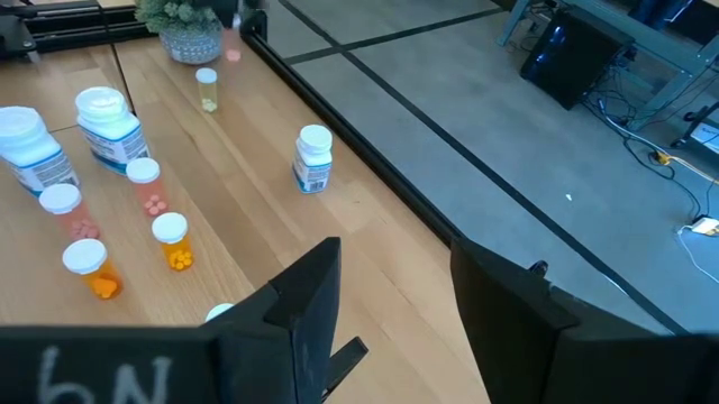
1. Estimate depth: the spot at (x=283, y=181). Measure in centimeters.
49.6 centimeters
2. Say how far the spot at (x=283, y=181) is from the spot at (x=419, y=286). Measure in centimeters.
22.8 centimeters
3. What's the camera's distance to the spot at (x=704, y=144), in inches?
99.1 inches
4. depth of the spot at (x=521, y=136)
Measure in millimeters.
2248 millimeters
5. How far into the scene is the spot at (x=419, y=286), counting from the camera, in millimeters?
440 millimeters
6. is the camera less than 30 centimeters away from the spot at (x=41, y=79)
No
